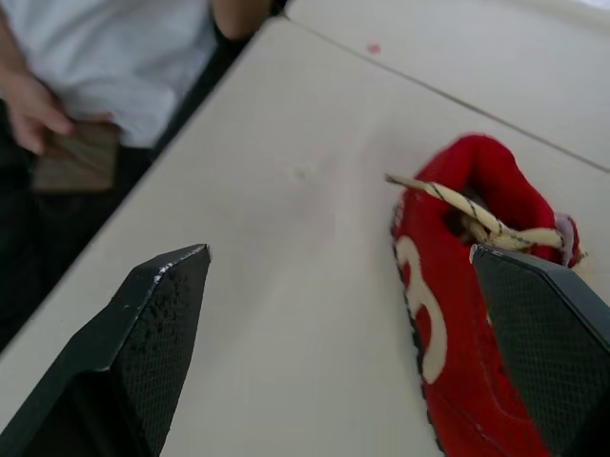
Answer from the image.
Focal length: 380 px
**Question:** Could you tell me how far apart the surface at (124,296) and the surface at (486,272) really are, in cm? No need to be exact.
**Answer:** 8 centimetres.

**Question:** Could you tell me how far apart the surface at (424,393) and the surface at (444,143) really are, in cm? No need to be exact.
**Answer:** 14 centimetres.

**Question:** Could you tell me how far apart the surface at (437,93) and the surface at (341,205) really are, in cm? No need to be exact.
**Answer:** 10 centimetres.

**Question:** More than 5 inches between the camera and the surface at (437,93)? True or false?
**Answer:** True.

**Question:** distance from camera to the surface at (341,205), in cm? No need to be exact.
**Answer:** 21 centimetres.

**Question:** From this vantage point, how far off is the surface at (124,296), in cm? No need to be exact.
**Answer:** 7 centimetres.

